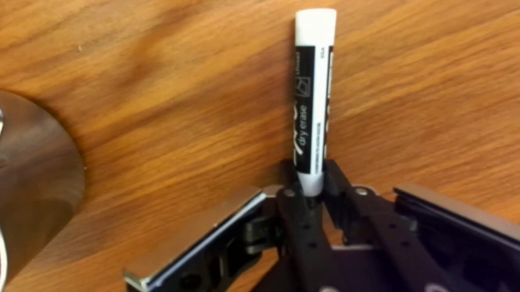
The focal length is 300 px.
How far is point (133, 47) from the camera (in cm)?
14.9
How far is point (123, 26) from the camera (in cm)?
14.5
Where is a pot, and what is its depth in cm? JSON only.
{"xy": [38, 179], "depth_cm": 12.8}
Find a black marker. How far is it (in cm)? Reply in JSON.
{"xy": [311, 109], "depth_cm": 14.0}
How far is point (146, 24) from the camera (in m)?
0.145
